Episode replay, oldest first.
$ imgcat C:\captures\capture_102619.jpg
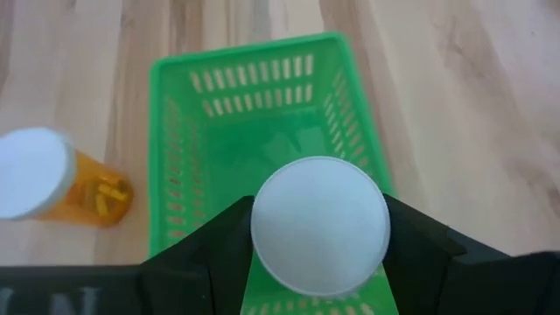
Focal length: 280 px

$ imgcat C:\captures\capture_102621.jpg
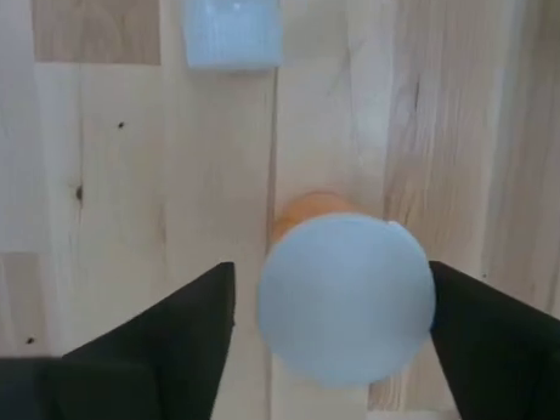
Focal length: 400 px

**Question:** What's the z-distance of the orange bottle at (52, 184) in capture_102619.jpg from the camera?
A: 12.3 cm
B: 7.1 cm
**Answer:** A: 12.3 cm

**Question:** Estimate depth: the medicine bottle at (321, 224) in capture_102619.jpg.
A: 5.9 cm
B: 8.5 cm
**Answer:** B: 8.5 cm

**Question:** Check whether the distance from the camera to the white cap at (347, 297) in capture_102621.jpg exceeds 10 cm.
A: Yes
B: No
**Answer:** B: No

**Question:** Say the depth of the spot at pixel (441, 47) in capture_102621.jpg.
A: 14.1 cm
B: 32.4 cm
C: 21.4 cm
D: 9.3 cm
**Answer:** A: 14.1 cm

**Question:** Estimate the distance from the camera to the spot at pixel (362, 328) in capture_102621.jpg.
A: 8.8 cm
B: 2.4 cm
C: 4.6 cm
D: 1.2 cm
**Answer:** A: 8.8 cm

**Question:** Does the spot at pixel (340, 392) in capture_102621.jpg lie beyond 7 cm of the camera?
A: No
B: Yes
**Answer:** B: Yes

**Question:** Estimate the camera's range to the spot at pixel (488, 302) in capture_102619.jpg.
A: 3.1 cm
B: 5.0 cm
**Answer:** B: 5.0 cm

